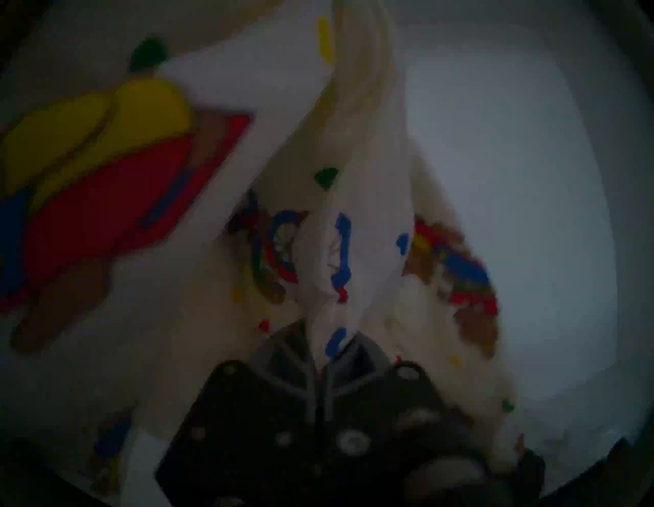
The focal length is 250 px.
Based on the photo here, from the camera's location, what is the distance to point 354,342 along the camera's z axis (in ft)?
0.311

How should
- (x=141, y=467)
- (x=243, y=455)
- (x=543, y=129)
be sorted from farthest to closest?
(x=543, y=129)
(x=141, y=467)
(x=243, y=455)

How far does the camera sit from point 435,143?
50.3 centimetres

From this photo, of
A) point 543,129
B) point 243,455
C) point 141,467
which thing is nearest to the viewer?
point 243,455

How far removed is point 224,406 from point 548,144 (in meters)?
0.733

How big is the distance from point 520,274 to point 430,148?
32.8 centimetres

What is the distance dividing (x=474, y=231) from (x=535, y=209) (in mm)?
155

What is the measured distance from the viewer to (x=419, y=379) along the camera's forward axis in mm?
70

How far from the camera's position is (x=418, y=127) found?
19.99 inches

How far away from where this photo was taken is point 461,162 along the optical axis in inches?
19.55

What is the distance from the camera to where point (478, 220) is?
0.491 m

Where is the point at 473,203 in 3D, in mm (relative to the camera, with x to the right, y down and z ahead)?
(312, -97, 493)

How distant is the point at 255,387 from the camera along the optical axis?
69 mm

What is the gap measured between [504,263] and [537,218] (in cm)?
12.6

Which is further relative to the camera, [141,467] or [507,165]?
[507,165]

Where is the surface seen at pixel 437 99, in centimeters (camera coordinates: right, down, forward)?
(25.1, -33.0, 50.3)

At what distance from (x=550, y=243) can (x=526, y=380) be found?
0.312 metres

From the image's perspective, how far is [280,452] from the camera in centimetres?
4.7

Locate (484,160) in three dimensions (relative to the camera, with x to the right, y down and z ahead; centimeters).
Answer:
(34.3, -19.1, 49.0)

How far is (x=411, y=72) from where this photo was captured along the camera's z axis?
0.510m

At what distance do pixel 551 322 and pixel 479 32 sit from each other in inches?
28.19

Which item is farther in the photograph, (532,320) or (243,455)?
(532,320)

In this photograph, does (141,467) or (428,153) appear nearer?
(141,467)
